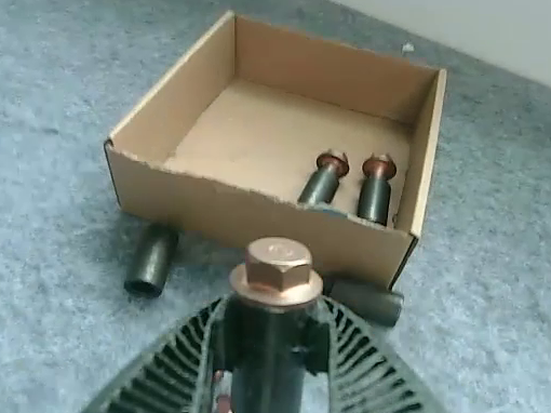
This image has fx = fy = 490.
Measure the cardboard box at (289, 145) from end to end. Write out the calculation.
Real size ≈ 15.1 cm
Opposite edges: (139, 104), (429, 183)
Size in pixels = √((429 - 139)² + (183 - 104)²) = 301 px
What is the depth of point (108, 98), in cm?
33.3
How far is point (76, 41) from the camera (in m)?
0.376
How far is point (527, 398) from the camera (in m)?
0.223
